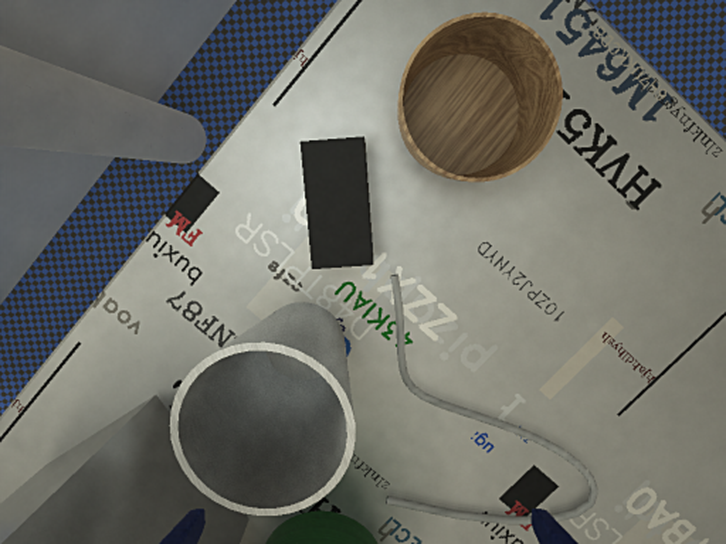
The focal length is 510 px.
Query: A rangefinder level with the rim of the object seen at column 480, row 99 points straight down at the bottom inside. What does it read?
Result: 2.1 inches.
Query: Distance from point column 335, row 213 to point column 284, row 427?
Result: 4.2 inches.
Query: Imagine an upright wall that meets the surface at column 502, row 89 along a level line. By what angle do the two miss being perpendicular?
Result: 0 degrees.
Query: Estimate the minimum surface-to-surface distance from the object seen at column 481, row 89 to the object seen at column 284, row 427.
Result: 3.4 inches.
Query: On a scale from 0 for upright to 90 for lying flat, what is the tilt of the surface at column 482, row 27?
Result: 1 degree.
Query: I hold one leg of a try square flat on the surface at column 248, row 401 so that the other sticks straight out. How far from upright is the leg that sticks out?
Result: 84 degrees.
